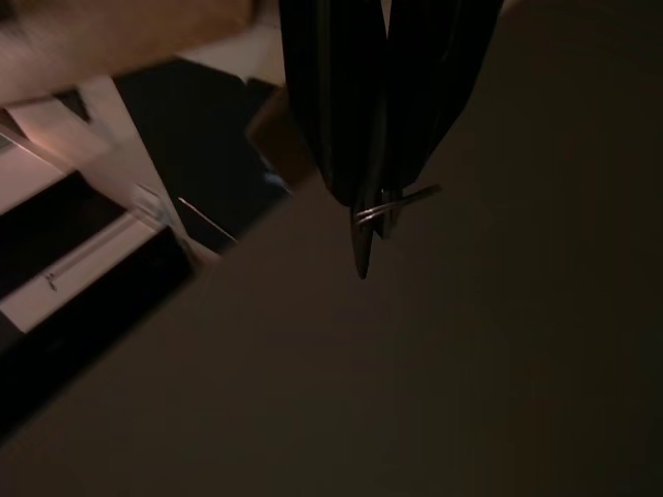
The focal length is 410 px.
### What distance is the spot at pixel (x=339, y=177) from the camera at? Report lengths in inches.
It's roughly 3.4in from the lens.

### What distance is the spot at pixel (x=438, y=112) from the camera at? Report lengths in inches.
It's roughly 3.0in from the lens.

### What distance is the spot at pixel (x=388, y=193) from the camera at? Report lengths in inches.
It's roughly 3.5in from the lens.

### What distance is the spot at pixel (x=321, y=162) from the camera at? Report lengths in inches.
It's roughly 3.3in from the lens.

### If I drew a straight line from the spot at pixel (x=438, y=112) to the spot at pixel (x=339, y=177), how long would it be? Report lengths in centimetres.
Looks like 2.3cm.

